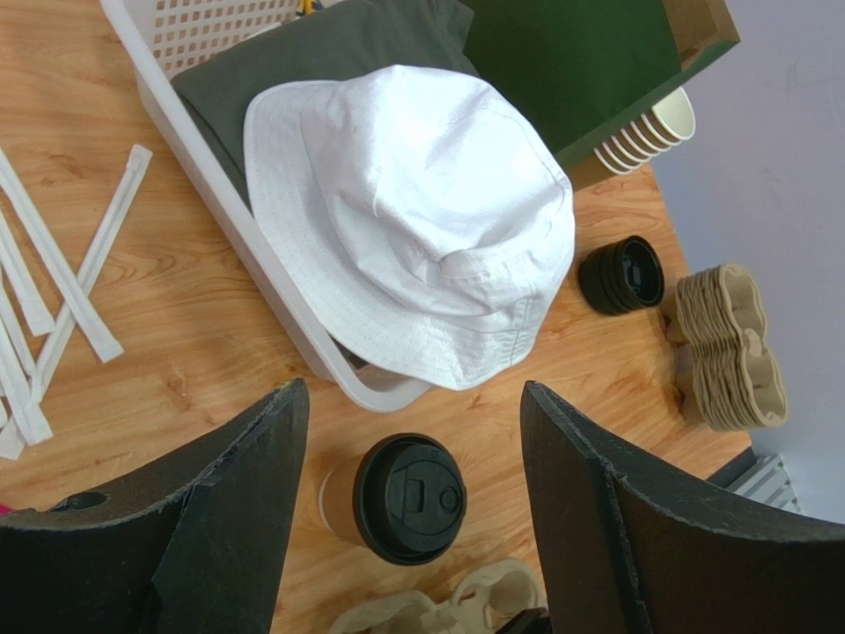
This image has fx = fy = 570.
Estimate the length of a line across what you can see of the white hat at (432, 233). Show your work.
Real size ≈ 23.7 cm
Edges: (335, 82), (515, 362)
Size in the image = √((515 - 335)² + (362 - 82)²) = 333 px
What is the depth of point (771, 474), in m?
0.873
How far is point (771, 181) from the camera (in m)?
0.840
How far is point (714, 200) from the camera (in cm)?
90.6
